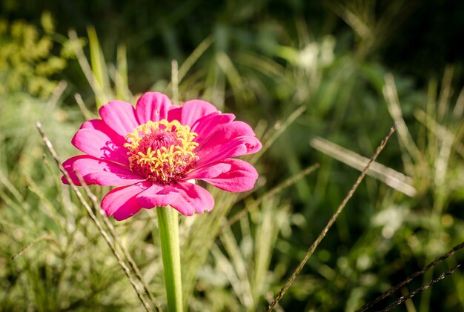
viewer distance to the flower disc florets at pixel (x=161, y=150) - 252 millimetres.
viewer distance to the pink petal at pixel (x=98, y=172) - 233 millimetres.
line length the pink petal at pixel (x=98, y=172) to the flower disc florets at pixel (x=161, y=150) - 26 millimetres.
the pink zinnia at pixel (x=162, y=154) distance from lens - 247 millimetres.
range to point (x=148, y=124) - 256 millimetres.
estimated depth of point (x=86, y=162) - 237 millimetres.
